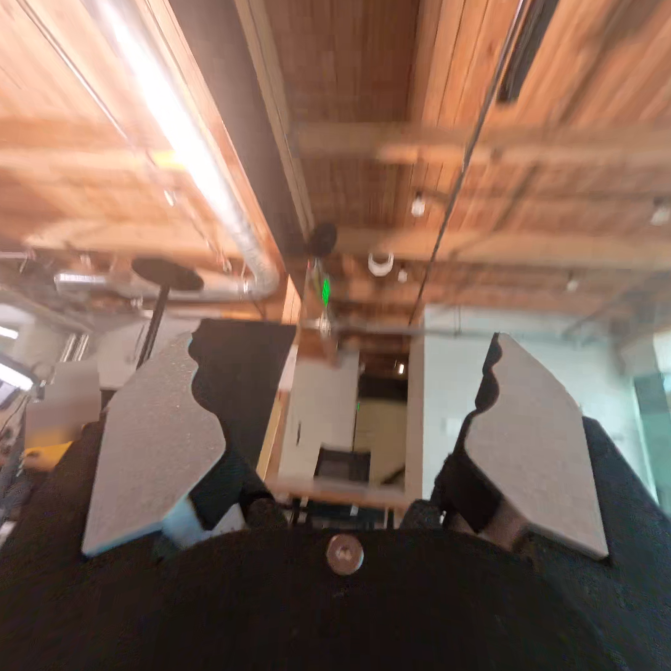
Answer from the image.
- camera-to-spot at pixel (150, 501) distance: 0.06 m
- depth at the spot at pixel (170, 123): 1.84 m
- the spot at pixel (187, 193) depth estimate: 3.47 m
